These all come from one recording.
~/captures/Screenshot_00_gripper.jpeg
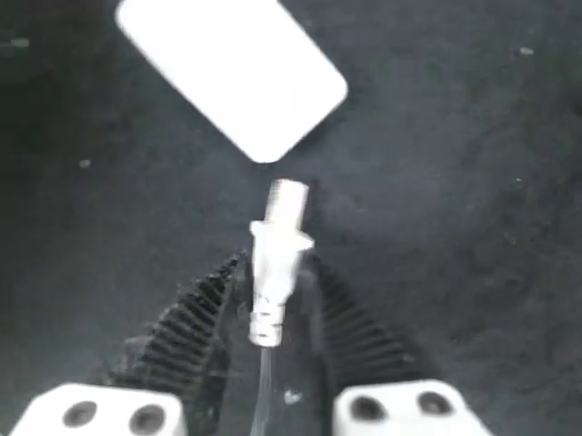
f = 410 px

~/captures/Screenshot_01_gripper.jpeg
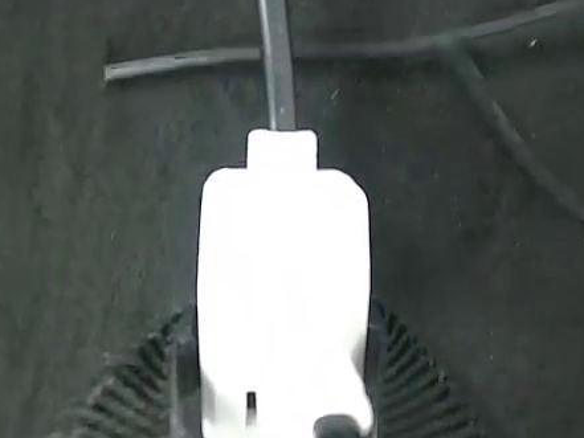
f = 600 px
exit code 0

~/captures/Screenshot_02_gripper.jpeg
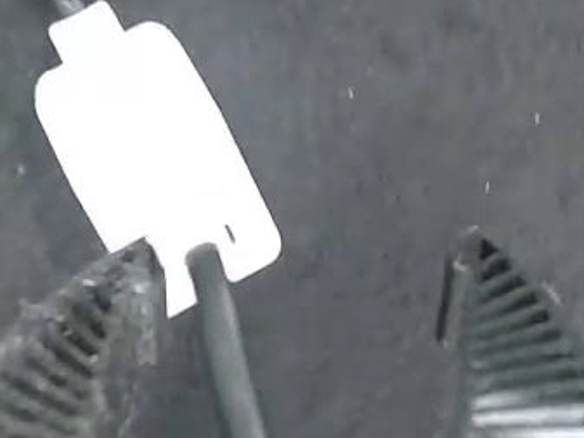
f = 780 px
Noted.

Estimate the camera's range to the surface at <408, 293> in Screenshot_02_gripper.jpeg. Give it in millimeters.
approx. 189 millimetres
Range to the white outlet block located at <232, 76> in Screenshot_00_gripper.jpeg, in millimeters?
approx. 84 millimetres
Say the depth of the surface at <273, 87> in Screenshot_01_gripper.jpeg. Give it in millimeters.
approx. 116 millimetres
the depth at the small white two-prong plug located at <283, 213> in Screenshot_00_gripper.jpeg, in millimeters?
approx. 118 millimetres
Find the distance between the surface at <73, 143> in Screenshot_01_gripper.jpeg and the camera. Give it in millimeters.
approx. 140 millimetres
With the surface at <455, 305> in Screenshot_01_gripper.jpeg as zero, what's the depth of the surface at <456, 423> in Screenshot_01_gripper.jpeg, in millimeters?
approx. -56 millimetres
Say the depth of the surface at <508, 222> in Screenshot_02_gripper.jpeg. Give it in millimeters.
approx. 192 millimetres
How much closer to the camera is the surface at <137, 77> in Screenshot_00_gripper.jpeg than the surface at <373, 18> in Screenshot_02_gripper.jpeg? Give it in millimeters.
56 millimetres
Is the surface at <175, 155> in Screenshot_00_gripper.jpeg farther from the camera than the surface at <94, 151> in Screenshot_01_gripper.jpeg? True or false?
false
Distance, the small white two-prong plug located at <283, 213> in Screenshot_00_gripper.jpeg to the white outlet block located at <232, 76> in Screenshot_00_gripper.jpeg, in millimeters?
approx. 45 millimetres
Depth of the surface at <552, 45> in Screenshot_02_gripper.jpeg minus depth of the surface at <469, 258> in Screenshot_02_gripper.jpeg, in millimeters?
approx. 61 millimetres
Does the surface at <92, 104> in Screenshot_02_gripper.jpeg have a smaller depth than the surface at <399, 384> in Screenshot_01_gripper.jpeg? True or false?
false
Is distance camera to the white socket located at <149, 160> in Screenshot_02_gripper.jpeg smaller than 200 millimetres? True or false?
true
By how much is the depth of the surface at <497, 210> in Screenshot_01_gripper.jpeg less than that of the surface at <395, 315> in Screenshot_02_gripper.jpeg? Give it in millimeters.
47 millimetres
